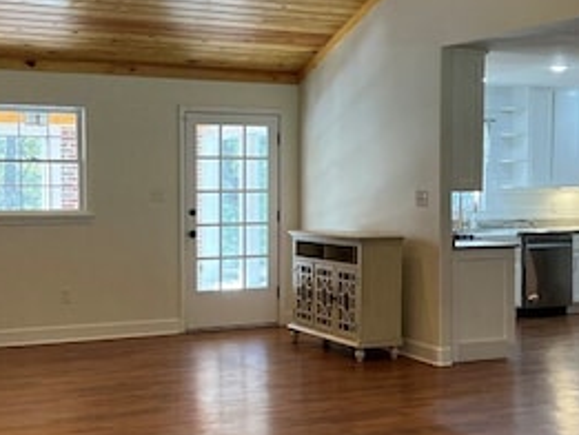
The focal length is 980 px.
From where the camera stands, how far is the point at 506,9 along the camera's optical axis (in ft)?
19.2

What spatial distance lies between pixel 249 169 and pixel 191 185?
556mm

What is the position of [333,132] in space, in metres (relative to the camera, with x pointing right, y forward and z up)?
(0.38, 8.22, 0.72)

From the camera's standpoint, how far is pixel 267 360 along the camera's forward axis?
714cm

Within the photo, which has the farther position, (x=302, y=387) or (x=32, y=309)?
(x=32, y=309)

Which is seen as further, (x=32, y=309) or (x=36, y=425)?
(x=32, y=309)

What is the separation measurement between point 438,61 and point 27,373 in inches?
137

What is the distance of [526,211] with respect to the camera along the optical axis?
9778mm

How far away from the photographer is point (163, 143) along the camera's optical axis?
335 inches

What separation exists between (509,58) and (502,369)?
7.76 feet

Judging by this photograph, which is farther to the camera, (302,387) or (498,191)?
(498,191)

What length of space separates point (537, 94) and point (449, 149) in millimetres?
3058

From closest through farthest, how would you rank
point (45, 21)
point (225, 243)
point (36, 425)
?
point (36, 425), point (45, 21), point (225, 243)

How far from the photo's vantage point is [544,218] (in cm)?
981

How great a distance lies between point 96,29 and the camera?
25.0 feet

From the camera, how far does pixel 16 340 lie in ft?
26.5

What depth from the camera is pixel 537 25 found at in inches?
220

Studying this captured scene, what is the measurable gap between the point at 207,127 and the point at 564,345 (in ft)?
11.7

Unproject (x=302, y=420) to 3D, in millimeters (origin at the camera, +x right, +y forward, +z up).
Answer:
(77, 5277, -1093)

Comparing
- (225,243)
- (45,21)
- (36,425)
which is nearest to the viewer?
(36,425)

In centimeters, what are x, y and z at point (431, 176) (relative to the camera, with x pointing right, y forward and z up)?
(99, 673, 28)

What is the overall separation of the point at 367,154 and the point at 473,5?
1.79 meters

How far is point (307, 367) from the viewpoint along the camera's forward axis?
6.83 metres
